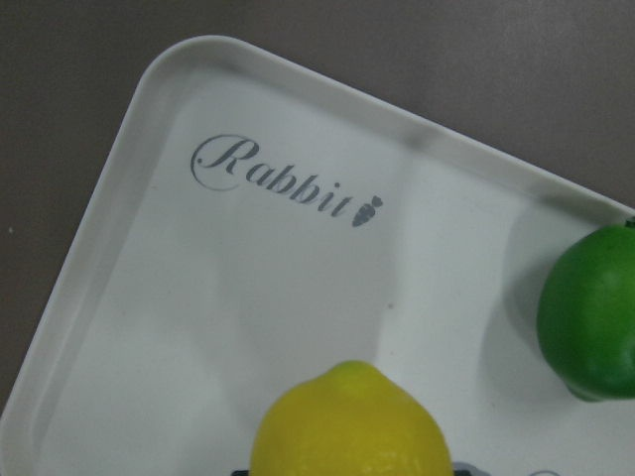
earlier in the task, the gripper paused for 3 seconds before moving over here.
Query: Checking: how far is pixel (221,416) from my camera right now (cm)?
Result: 21.1 cm
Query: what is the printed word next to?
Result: a little carrot picture
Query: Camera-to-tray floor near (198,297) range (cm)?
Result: 21.0 cm
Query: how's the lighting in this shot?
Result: it's fairly dim, with soft shadows.
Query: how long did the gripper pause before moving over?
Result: it paused for 3 seconds.
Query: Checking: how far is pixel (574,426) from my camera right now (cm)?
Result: 21.4 cm
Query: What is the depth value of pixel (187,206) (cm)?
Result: 20.9 cm
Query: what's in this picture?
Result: a white tray with "rabbit" printed on it sits on a dark surface, with a yellow fruit-like object at the bottom and a round green one at the right.
